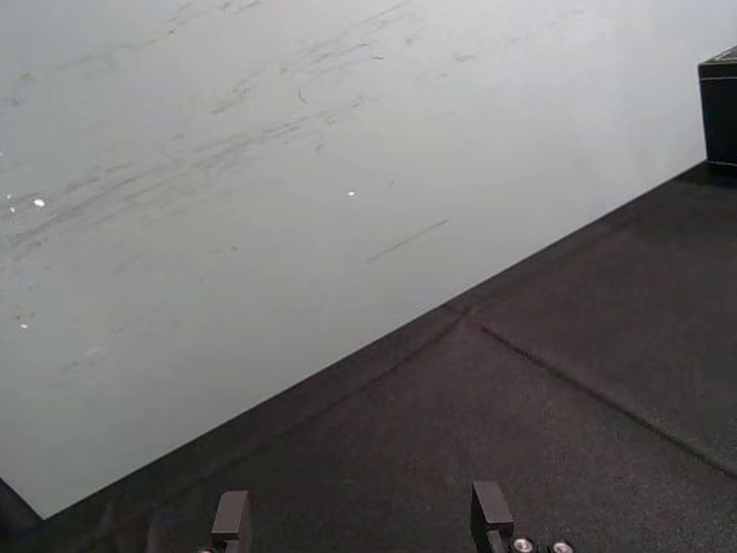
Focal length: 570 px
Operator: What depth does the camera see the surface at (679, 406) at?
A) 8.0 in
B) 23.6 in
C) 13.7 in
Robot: C
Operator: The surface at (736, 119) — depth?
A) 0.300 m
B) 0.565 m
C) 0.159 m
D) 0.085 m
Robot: B
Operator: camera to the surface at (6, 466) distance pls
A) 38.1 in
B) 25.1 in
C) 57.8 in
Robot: B
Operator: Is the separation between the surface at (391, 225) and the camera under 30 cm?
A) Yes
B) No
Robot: B
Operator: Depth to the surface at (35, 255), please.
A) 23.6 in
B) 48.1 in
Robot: A
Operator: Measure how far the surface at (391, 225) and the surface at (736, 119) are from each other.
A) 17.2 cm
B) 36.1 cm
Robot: B
